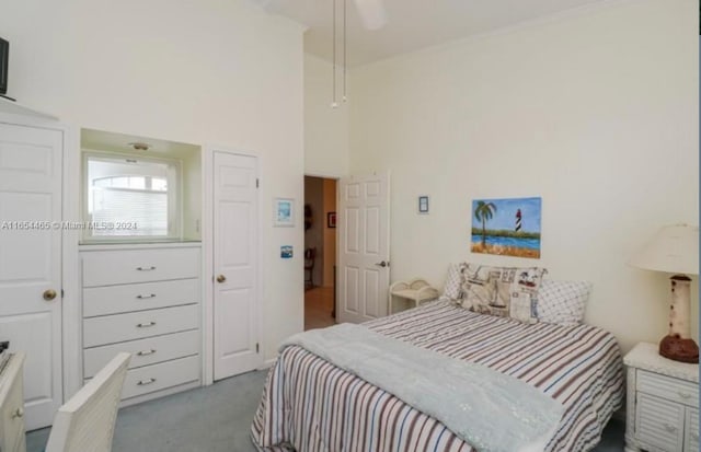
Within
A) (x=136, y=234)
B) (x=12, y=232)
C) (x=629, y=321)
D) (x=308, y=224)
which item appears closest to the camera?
(x=12, y=232)

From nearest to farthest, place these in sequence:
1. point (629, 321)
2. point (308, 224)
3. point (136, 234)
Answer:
1. point (629, 321)
2. point (136, 234)
3. point (308, 224)

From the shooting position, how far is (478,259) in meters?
3.51

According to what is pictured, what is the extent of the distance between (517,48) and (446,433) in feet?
11.0

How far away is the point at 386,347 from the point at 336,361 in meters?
0.32

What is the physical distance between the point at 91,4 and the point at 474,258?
382 cm

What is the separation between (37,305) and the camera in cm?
235

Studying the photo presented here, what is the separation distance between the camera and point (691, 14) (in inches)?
97.0

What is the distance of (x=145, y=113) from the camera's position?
9.09 ft

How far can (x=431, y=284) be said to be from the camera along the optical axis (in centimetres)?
390

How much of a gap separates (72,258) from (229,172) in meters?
1.33

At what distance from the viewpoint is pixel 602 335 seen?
8.54ft

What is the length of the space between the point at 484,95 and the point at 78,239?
3.70m

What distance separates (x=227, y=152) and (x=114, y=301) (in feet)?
4.92

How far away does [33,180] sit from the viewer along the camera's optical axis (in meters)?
2.32

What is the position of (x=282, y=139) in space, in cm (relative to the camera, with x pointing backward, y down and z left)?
(-357, -88, 70)

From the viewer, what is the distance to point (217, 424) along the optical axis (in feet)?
8.14

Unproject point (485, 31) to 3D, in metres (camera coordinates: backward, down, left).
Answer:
(-3.47, -1.93, -1.34)

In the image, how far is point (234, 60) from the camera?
3.25 m

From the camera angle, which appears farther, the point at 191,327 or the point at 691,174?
the point at 191,327

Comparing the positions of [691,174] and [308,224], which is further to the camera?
[308,224]

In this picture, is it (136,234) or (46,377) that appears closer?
(46,377)

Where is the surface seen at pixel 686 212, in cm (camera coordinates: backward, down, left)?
(-245, -9, -235)
